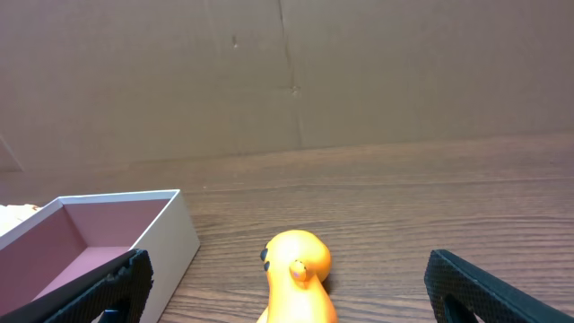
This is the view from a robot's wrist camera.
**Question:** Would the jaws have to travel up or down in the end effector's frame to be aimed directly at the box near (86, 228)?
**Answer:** Move down.

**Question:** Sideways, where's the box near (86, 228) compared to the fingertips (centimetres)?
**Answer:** I'd say 28.1 centimeters left.

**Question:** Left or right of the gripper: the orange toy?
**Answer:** That's right.

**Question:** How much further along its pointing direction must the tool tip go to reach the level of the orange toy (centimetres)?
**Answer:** 14.2 centimeters in the pointing direction.

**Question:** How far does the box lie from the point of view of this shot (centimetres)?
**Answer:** It's 40.7 centimeters away.

